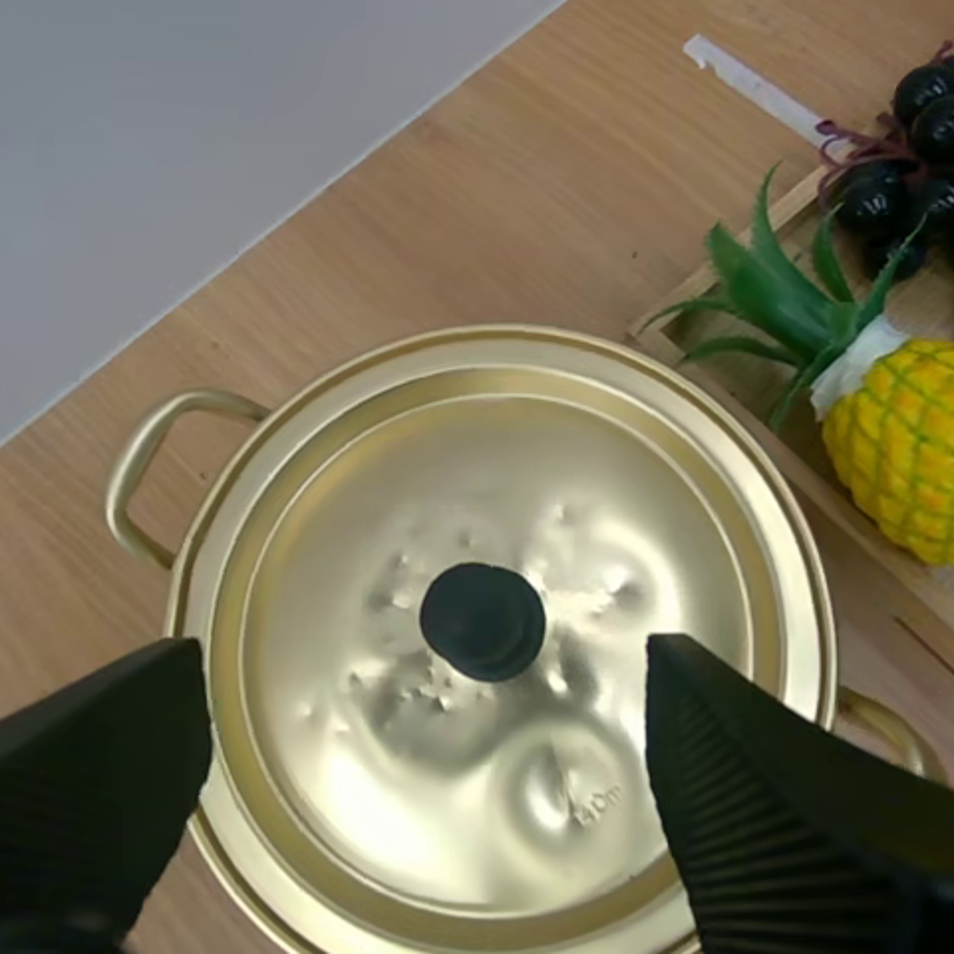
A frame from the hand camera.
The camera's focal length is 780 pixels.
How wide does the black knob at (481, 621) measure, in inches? 0.9 inches
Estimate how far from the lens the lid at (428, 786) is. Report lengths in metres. 0.188 metres
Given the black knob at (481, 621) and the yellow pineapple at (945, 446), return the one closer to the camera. the black knob
